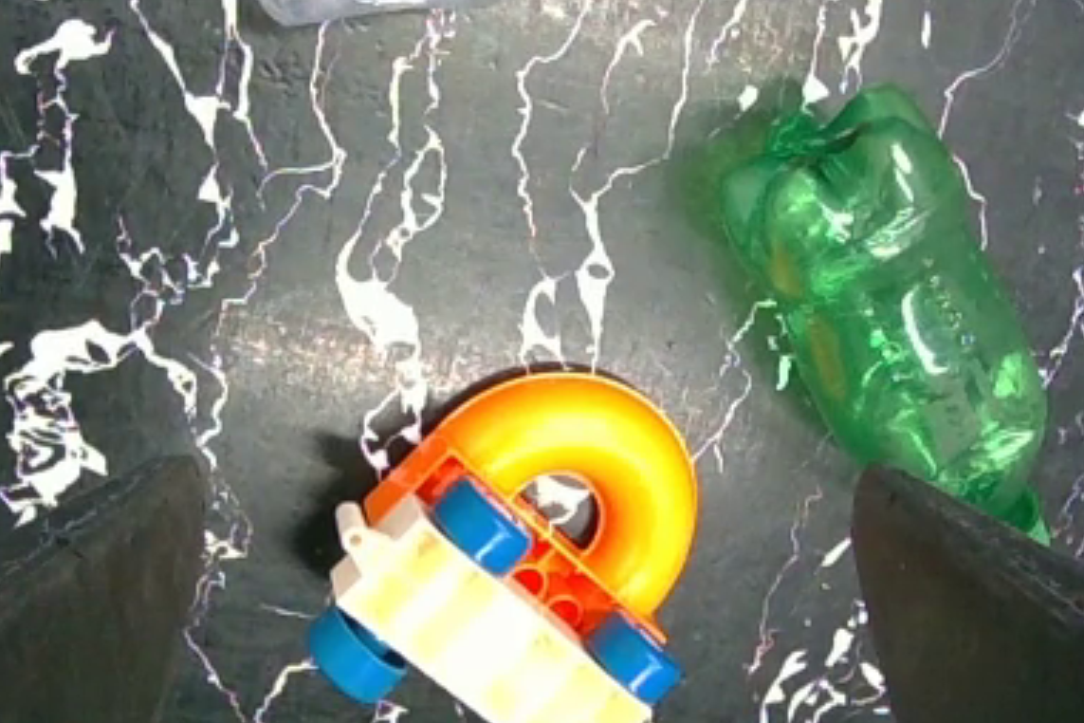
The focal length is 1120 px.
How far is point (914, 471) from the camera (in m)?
0.312
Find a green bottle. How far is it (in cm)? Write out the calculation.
Pixel: (849, 214)
Opposite edges: (804, 380), (997, 283)
Span in the image = √((997 − 804)² + (380 − 283)²) = 216 px
True span ≈ 5.9 cm
Distance from the camera = focal length × true span / span in the image = 1120 × 5.9 / 216 = 30.6 cm
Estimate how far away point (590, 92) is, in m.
0.309
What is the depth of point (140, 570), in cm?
12.8
